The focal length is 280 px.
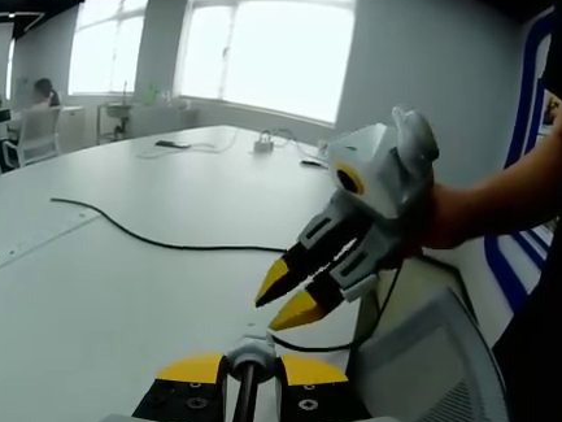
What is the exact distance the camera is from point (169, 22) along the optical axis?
2.588m

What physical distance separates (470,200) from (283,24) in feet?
9.168

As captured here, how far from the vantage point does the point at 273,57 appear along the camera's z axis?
2.455m

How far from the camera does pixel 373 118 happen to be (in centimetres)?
223.4

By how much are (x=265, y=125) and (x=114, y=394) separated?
2.641 meters

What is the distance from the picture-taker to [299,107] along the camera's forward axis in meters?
2.534

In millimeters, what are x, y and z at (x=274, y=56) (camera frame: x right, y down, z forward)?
(-27, -1546, 2443)

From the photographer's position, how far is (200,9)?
251.2 centimetres

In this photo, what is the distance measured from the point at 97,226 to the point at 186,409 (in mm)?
570

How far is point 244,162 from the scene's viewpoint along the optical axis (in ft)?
3.849

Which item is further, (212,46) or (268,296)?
(212,46)

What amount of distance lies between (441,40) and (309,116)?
1506 millimetres

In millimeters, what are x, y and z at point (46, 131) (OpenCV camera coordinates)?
(-2252, -851, 1880)

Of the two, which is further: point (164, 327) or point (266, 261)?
point (266, 261)

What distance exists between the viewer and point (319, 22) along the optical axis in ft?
7.144

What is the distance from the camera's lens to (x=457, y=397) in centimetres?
17.7

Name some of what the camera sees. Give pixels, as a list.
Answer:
- cable gland (251,357)

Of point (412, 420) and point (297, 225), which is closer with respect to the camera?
point (412, 420)
